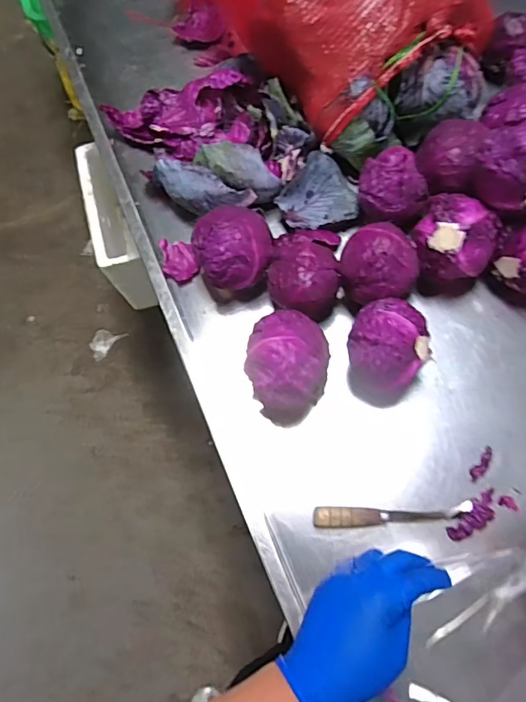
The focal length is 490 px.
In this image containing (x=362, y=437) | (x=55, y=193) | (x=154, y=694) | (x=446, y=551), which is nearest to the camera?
(x=446, y=551)

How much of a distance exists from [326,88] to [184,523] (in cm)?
112.1

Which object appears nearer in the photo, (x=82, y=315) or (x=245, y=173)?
(x=245, y=173)

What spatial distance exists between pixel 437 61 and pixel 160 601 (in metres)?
1.343

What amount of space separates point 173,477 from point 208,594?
1.081 ft

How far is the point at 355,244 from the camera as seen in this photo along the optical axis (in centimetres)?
66.6

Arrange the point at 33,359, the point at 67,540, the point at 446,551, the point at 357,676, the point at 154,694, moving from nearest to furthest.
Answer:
the point at 357,676 < the point at 446,551 < the point at 154,694 < the point at 67,540 < the point at 33,359

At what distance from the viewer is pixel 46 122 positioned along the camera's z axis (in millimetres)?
1840

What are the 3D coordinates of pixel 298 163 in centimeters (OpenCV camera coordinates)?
(5.8, -29.9, 78.6)

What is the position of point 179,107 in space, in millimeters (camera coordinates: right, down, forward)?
(-142, -420, 863)

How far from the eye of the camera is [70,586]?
1.338m

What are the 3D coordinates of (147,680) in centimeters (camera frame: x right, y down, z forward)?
(-28.8, 82.8, 122.2)

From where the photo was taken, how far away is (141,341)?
1.596 m

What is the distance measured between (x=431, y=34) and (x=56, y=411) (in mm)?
1362

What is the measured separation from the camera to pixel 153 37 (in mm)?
982

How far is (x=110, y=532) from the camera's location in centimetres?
137.6

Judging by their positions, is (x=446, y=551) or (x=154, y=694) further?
(x=154, y=694)

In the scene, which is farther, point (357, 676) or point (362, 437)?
point (362, 437)

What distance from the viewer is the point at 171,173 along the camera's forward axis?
764mm

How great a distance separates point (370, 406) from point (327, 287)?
0.614 feet

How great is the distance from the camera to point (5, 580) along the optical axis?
1.335 meters

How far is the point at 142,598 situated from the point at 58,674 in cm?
26.3

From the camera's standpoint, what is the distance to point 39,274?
1714 millimetres
